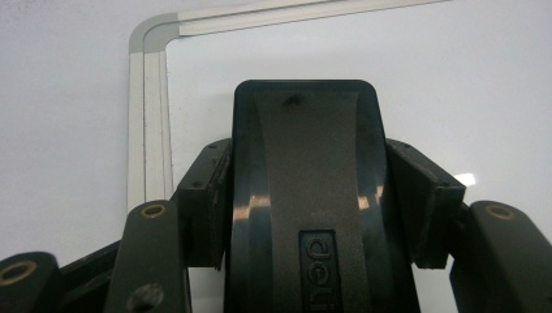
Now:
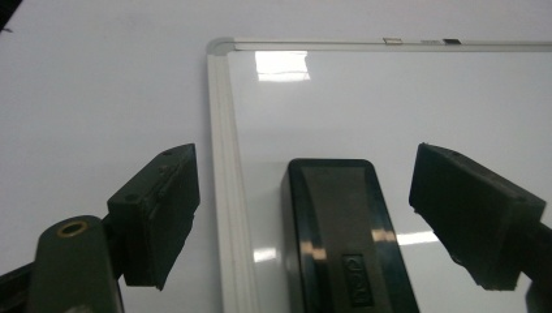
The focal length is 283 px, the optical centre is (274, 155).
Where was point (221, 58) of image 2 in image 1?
[155, 54]
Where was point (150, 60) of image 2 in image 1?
[49, 71]
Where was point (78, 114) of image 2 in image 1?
out of view
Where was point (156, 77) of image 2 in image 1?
[57, 103]
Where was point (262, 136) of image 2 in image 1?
hidden
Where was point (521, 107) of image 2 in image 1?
out of view
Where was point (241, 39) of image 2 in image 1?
[189, 16]
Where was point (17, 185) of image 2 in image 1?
out of view
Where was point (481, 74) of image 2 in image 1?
out of view
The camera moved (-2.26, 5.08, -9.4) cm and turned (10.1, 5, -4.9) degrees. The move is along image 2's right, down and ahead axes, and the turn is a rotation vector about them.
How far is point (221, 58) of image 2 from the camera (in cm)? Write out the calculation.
Match in image 1: (155, 54)
Lens distortion: small
Without the rotation = (155, 54) rotated by (-10.1, -5, 4.9) degrees = (139, 94)
Shift in x = 139 − 221 = -82 px
Pixels from centre = 139 − 274 = -135 px
Depth = (focal length × move right − pixels from centre × move ahead) ÷ shift = (283 × (-2.26) − (-135) × (-9.4)) ÷ (-82) = (-639.58 − 1269) ÷ (-82) = -1908.58 ÷ (-82) = 23.3 cm
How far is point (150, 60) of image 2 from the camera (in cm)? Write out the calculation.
Match in image 1: (49, 71)
Lens distortion: small
Without the rotation = (49, 71) rotated by (-10.1, -5, 4.9) degrees = (23, 99)
Shift in x = 23 − 150 = -127 px
Pixels from centre = 23 − 274 = -251 px
Depth = (focal length × move right − pixels from centre × move ahead) ÷ shift = (283 × (-2.26) − (-251) × (-9.4)) ÷ (-127) = (-639.58 − 2359.4) ÷ (-127) = -2998.98 ÷ (-127) = 23.6 cm
